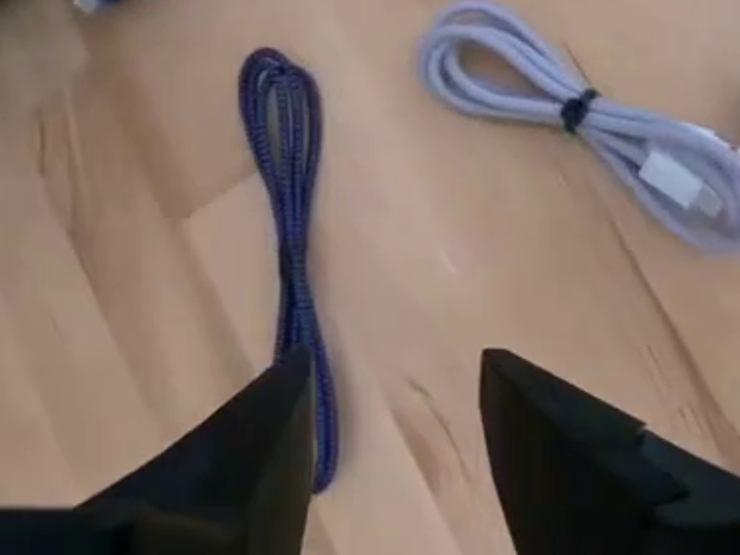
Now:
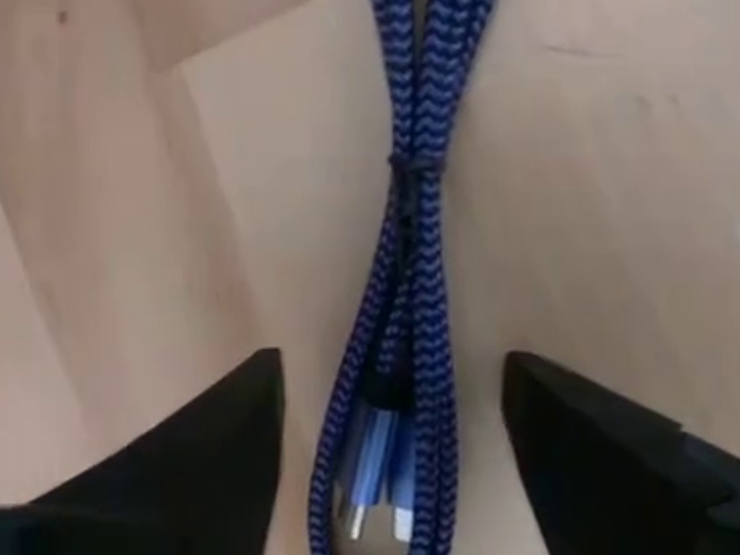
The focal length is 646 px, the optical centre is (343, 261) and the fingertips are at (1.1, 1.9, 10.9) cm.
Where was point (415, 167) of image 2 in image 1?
[292, 249]
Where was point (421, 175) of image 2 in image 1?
[290, 251]
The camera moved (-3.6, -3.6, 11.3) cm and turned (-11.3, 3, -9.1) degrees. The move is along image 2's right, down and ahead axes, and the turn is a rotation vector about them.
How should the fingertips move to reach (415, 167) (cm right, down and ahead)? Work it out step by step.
Match in image 1: (292, 249)
Lens distortion: small
Without the rotation = (292, 249) rotated by (11.3, -3, 9.1) degrees = (269, 108)
Shift in x = 269 − 415 = -146 px
Pixels from centre = 269 − 343 = -74 px
Depth = (focal length × move right − pixels from centre × move ahead) ÷ shift = (646 × (-3.6) − (-74) × 11.3) ÷ (-146) = (-2325.6 − (-836.2)) ÷ (-146) = -1489.4 ÷ (-146) = 10.2 cm
Right of the camera = (x − centre x) × depth ÷ focal length = (415 − 343) × 10.2 ÷ 646 = 1.1 cm
Down from the camera = (y − centre y) × depth ÷ focal length = (167 − 261) × 10.2 ÷ 646 = -1.5 cm
Offset = (right, down, depth) − fingertips = (1.1, -1.5, 10.2) − (1.1, 1.9, 10.9) = (0.0, -3.4, -0.7) cm
Between the fingers? no
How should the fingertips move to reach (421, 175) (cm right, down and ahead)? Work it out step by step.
Match in image 1: (290, 251)
Lens distortion: small
Without the rotation = (290, 251) rotated by (11.3, -3, 9.1) degrees = (267, 110)
Shift in x = 267 − 421 = -154 px
Pixels from centre = 267 − 343 = -76 px
Depth = (focal length × move right − pixels from centre × move ahead) ÷ shift = (646 × (-3.6) − (-76) × 11.3) ÷ (-154) = (-2325.6 − (-858.8)) ÷ (-154) = -1466.8 ÷ (-154) = 9.5 cm
Right of the camera = (x − centre x) × depth ÷ focal length = (421 − 343) × 9.5 ÷ 646 = 1.1 cm
Down from the camera = (y − centre y) × depth ÷ focal length = (175 − 261) × 9.5 ÷ 646 = -1.3 cm
Offset = (right, down, depth) − fingertips = (1.1, -1.3, 9.5) − (1.1, 1.9, 10.9) = (0.0, -3.2, -1.4) cm
Between the fingers? no
